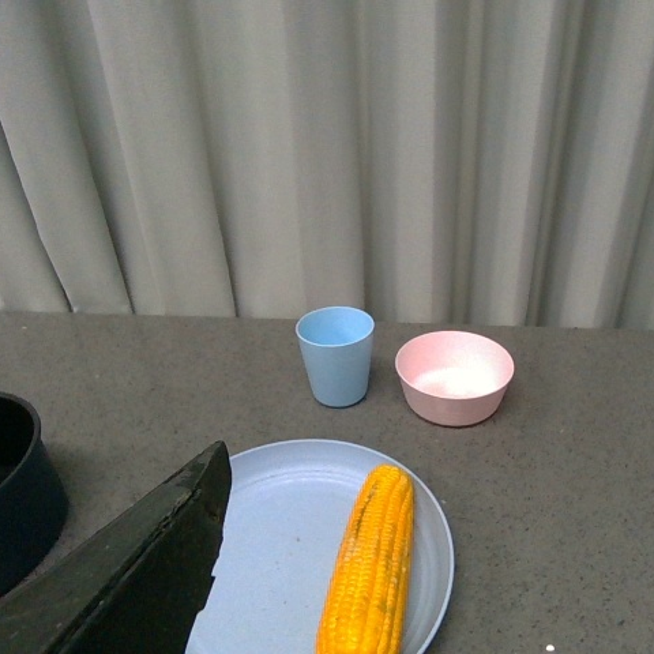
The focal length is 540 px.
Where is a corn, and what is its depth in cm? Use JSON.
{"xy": [365, 602], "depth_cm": 31.8}
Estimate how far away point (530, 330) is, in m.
0.70
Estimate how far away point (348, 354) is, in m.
0.52
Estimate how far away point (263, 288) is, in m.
0.71
